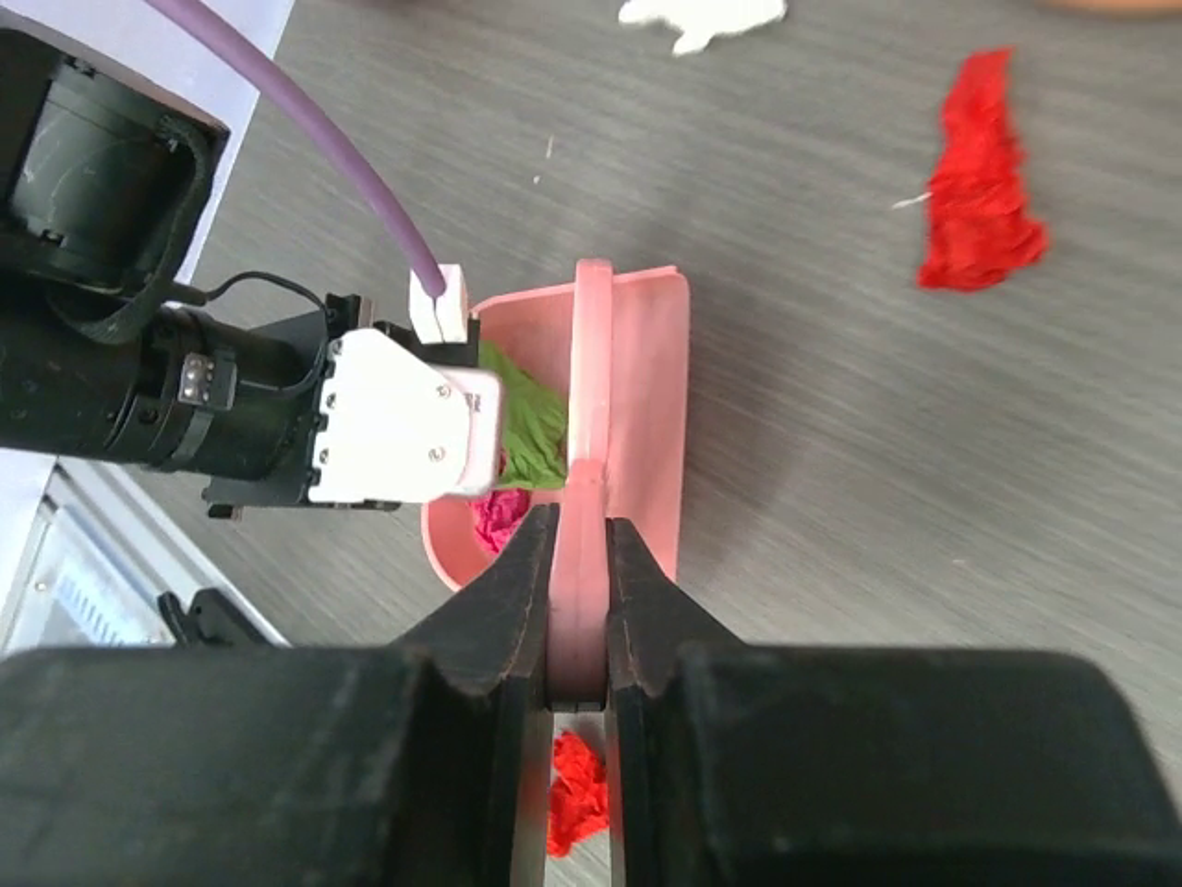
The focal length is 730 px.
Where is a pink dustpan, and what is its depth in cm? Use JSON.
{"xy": [604, 337], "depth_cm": 17.0}
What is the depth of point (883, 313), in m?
0.29
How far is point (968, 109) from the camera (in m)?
0.27
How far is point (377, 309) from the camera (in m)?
0.43
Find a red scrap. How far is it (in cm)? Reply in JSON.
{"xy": [580, 786], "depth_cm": 33.1}
